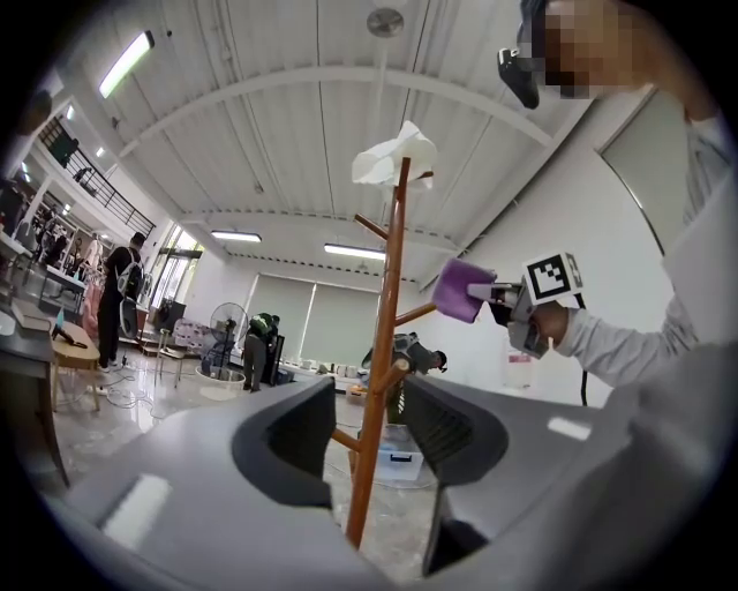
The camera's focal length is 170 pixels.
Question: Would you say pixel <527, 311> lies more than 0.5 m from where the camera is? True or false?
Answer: False.

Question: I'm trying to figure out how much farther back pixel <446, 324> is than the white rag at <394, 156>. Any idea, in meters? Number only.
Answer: 2.36

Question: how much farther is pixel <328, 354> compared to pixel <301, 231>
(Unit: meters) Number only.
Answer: 0.86

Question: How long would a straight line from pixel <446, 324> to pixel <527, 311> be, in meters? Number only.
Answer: 2.77

